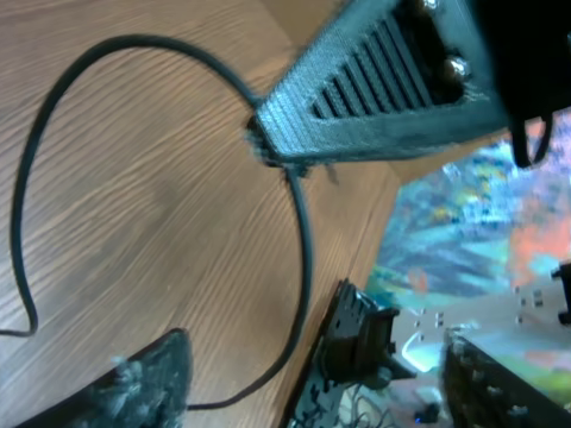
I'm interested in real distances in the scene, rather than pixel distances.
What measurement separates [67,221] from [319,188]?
0.428 m

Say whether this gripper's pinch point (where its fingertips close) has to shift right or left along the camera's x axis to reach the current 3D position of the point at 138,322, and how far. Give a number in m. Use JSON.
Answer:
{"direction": "left", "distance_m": 0.170}

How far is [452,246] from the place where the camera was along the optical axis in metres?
1.040

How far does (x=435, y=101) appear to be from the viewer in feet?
0.385

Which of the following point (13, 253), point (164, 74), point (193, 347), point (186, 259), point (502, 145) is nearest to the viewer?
point (13, 253)

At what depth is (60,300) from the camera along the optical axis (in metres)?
0.406

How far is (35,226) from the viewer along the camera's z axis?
0.417 metres

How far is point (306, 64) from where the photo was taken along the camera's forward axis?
0.104 meters

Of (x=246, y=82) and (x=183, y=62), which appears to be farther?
(x=246, y=82)

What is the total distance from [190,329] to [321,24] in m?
0.672

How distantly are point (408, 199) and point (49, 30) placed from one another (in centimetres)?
82.5

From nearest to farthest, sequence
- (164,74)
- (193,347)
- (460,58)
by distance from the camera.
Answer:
(460,58) → (193,347) → (164,74)

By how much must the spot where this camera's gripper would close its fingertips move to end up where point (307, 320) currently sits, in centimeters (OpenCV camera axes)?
(2.7, 13.2, 50.7)

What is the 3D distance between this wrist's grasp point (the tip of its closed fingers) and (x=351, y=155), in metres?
0.054

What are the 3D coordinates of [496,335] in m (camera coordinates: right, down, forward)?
(0.203, 0.117, 0.353)

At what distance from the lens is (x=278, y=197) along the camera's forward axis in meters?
0.659

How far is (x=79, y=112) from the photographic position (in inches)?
19.32

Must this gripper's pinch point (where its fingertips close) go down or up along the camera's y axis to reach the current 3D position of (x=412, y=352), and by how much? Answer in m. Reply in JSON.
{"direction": "down", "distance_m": 0.120}

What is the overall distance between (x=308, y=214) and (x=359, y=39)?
0.588 metres

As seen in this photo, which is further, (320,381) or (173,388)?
(320,381)

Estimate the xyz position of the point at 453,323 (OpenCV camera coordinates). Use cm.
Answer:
(17.9, 11.7, 39.5)

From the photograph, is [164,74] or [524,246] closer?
[164,74]

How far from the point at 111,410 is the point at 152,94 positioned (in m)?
0.570

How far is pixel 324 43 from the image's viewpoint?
105mm

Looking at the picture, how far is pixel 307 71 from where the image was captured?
0.104 meters

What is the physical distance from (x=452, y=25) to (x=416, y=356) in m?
0.384

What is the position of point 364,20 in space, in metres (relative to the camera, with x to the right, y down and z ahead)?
(0.022, -0.055, 0.107)
